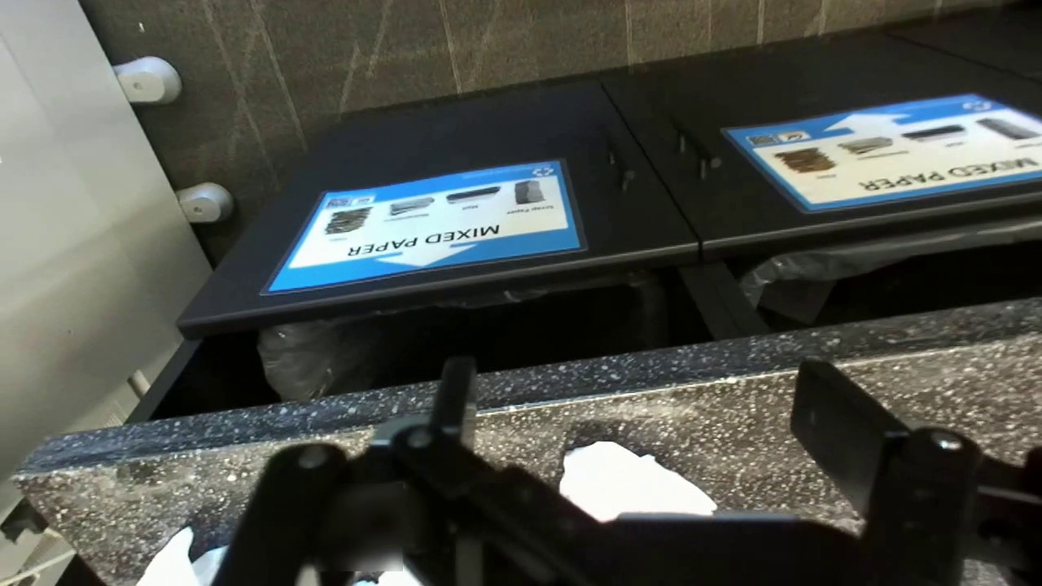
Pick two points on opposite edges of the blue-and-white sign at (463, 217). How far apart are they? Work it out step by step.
Physical size ≈ 28.2 cm
Edge pixels: (294, 243), (571, 202)
Size in pixels = sqrt((571 - 294)^2 + (243 - 202)^2) = 280 px
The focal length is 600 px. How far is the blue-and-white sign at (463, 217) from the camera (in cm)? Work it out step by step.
Depth = focal length * physical size / size in pixels = 600 * 28.2 / 280 = 60.4 cm
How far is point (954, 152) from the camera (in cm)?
55.5
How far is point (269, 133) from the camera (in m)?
1.105
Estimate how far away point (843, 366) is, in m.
0.334
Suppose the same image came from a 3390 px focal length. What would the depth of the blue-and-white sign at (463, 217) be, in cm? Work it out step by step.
Depth = focal length * physical size / size in pixels = 3390 * 28.2 / 280 = 341.4 cm
